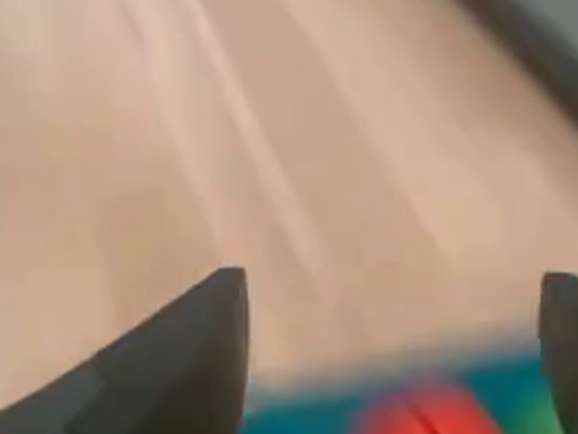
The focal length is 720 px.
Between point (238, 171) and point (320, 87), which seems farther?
point (320, 87)

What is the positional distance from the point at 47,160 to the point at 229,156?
0.10 meters

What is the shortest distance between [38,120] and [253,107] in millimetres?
117

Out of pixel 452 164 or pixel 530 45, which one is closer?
pixel 452 164

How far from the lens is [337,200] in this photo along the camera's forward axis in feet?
1.16

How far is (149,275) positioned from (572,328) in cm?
25.6

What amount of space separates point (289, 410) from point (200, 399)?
14.7 centimetres

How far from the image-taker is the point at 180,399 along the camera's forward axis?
0.237 ft

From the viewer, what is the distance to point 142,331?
0.276 feet

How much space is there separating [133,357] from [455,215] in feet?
0.92

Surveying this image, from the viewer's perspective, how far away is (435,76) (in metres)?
0.41

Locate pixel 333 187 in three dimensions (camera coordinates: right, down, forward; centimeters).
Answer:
(2.3, -1.5, 35.8)

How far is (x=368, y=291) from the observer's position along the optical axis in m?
0.31

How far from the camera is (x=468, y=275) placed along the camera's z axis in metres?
0.32

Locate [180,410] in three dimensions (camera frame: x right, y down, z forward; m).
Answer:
(-0.011, 0.019, 0.072)

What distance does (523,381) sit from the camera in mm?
232

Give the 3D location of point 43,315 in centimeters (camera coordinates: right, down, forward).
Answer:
(-10.5, 4.2, 31.7)

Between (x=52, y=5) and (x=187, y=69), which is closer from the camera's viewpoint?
(x=187, y=69)

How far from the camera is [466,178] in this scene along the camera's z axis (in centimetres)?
35.7

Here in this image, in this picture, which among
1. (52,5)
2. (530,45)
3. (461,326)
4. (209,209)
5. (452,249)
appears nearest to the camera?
(461,326)

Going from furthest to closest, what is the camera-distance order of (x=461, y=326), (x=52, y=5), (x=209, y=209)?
(x=52, y=5) > (x=209, y=209) > (x=461, y=326)

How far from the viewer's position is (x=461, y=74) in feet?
1.34

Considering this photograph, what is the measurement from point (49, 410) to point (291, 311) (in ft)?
0.80
